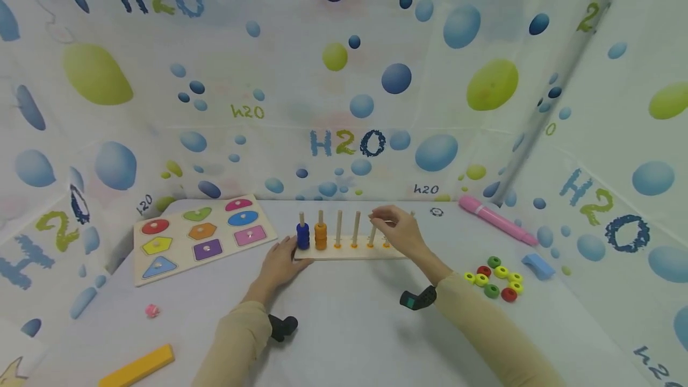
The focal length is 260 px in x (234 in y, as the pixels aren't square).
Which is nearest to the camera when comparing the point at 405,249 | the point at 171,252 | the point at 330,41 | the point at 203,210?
the point at 405,249

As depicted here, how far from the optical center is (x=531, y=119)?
2.228ft

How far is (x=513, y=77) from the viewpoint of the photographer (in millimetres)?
601

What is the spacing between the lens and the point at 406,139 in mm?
685

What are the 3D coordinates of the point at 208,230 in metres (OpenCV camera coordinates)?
(-0.361, 0.107, 0.650)

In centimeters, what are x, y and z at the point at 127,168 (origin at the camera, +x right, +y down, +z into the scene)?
(-54.5, -6.6, 62.7)

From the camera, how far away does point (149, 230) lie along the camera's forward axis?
24.87 inches

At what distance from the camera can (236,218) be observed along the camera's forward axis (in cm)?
69.3

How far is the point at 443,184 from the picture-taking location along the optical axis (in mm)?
801

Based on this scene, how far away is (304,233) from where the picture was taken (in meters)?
0.587

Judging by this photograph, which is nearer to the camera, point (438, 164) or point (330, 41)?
point (330, 41)

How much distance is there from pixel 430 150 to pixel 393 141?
114 mm

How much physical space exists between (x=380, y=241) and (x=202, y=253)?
0.421 meters

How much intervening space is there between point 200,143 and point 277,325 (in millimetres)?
499

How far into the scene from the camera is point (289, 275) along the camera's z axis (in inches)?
21.30

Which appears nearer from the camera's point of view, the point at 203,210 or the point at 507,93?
the point at 507,93

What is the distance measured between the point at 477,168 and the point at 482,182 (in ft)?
0.219

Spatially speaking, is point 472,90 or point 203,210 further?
point 203,210

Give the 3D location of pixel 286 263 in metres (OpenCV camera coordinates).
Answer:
(-0.138, 0.166, 0.545)

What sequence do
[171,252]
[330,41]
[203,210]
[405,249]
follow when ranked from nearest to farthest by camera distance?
[405,249]
[330,41]
[171,252]
[203,210]

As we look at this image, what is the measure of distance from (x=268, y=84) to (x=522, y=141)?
702 millimetres

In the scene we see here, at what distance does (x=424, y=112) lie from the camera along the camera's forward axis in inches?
25.32

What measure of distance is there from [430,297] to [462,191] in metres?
0.502
